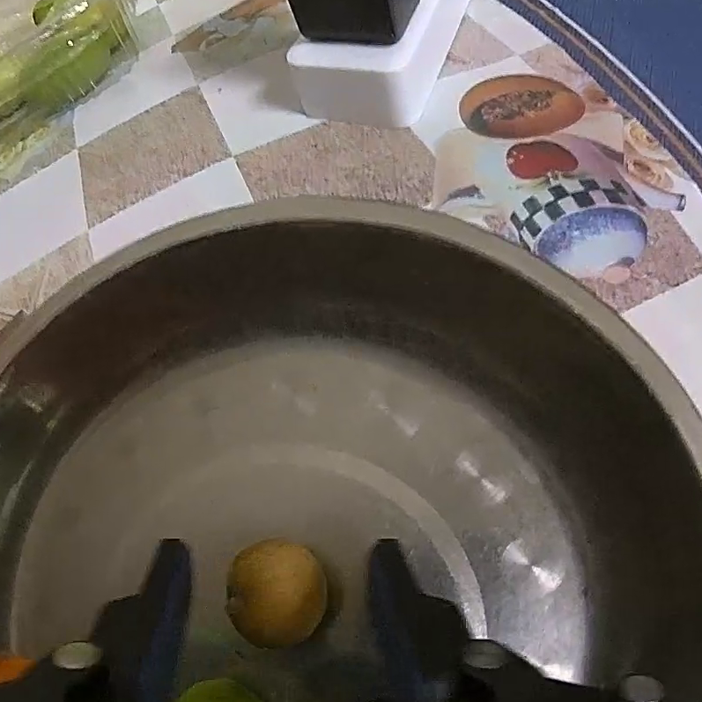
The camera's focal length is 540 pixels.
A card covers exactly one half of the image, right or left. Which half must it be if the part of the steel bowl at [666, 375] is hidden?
right
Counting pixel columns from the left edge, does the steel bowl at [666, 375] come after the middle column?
yes
